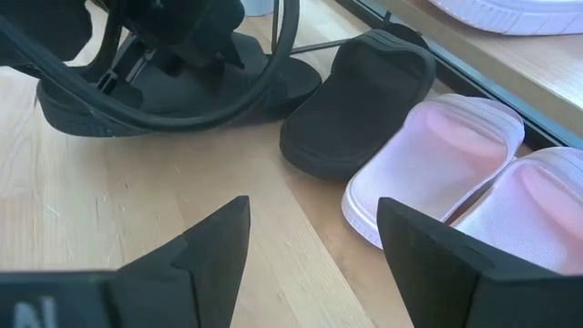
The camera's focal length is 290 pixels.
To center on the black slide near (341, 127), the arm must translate right.
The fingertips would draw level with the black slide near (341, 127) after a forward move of 199 mm.
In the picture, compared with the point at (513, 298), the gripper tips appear higher.
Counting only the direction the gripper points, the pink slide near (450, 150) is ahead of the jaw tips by 186 mm.
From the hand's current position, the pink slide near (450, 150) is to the right.
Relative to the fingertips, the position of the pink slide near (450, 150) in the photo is higher.
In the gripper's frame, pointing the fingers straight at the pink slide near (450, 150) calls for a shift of 152 mm to the right and 38 mm down.
